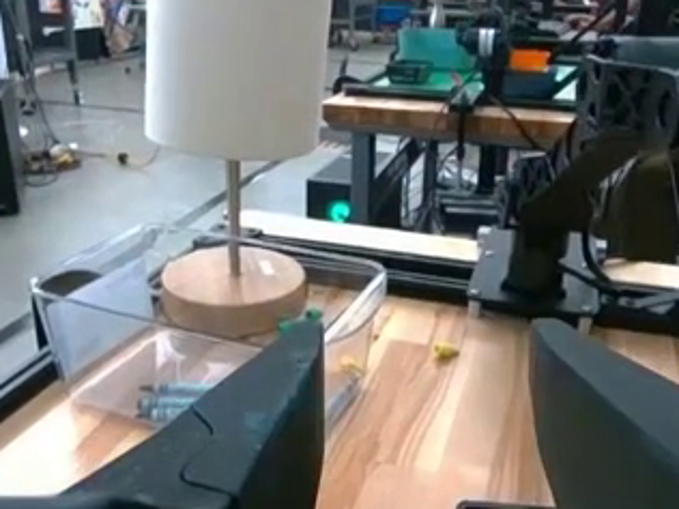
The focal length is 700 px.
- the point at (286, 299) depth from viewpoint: 68.1 cm
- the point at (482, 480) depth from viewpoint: 48.1 cm
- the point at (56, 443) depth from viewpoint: 51.5 cm
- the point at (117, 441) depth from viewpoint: 51.8 cm
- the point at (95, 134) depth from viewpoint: 491.5 cm
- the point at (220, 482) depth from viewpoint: 6.0 cm
